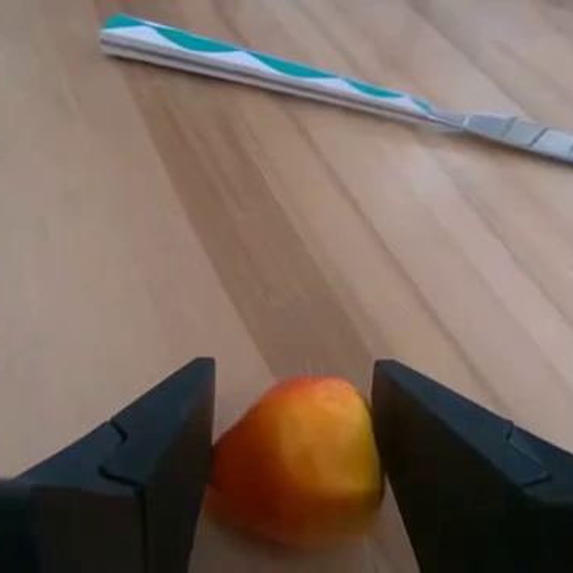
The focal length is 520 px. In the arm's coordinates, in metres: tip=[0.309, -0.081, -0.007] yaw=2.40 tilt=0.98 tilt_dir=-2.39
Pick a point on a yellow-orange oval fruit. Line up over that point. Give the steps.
Yellow-orange oval fruit: at (296, 478)
Spot straight below the gripper: (293, 401)
Error right in the picture ≈ -0.005 m
Error up in the picture ≈ -0.023 m
Picture right, in the arm's axes = (cos(yaw), sin(yaw)) = (cos(2.40), sin(2.40)) = (-0.737, 0.675)
Picture up, in the arm's axes = (-sin(yaw), cos(yaw)) = (-0.675, -0.737)
Move = error right × picture right + error up × picture up = -0.005 × (-0.737, 0.675) + (-0.023) × (-0.675, -0.737) = (0.019, 0.014) m
New position = tip + move = (0.309, -0.081) + (0.019, 0.014) = (0.328, -0.067) m
Length of the move = √(0.019² + 0.014²) = 0.024 m
Lined up before moving (within 0.02 m)? 0.024 ≥ 0.02, so no
